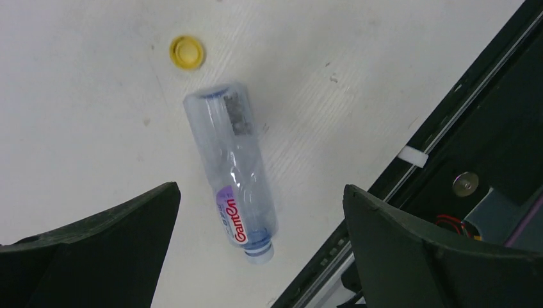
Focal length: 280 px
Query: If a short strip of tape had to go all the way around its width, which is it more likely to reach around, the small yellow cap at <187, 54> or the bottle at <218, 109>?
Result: The small yellow cap
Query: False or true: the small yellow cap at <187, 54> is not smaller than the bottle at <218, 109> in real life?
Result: False
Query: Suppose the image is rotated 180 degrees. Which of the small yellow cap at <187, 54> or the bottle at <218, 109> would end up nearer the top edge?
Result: The bottle
